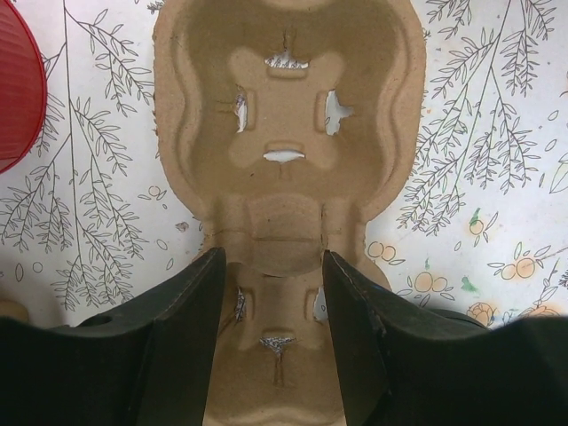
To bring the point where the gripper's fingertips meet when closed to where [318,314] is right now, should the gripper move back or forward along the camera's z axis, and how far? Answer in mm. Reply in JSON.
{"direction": "forward", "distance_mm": 58}

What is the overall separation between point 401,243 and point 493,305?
7.3 centimetres

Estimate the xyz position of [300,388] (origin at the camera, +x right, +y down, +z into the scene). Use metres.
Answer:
(0.013, 0.092, 0.185)

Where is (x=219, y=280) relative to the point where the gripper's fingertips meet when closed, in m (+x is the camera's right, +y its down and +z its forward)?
(-0.021, 0.007, -0.015)

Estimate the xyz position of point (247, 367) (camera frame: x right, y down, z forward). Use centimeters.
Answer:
(-1.7, 8.6, 19.7)

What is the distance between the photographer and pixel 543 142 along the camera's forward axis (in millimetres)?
185

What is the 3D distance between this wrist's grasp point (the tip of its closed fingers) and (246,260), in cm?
1.2

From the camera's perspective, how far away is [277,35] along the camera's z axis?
0.150 metres

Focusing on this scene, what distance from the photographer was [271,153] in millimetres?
182

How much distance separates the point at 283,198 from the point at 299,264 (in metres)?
0.029

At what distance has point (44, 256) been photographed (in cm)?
19.4

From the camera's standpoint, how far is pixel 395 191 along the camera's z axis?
0.477 feet

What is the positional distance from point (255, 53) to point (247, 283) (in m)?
0.122

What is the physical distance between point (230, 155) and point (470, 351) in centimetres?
15.2

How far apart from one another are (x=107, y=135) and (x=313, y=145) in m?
0.107

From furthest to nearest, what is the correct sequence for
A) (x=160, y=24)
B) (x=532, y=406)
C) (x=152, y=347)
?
(x=160, y=24)
(x=152, y=347)
(x=532, y=406)

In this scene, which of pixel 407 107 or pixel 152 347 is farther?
pixel 407 107

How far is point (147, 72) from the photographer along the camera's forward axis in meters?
0.171

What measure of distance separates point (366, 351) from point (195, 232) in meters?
0.134

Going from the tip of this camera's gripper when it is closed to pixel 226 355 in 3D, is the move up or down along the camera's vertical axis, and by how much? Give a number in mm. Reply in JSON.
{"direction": "down", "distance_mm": 61}

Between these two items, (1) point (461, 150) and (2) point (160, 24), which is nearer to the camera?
(2) point (160, 24)

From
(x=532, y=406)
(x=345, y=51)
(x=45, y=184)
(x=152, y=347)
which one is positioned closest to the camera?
(x=532, y=406)

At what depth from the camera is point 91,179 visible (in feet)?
0.603

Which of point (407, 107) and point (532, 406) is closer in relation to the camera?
point (532, 406)

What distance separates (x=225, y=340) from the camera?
0.639 ft

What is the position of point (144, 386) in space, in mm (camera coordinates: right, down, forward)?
(-23, 30, 60)

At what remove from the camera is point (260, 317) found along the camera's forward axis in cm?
20.5
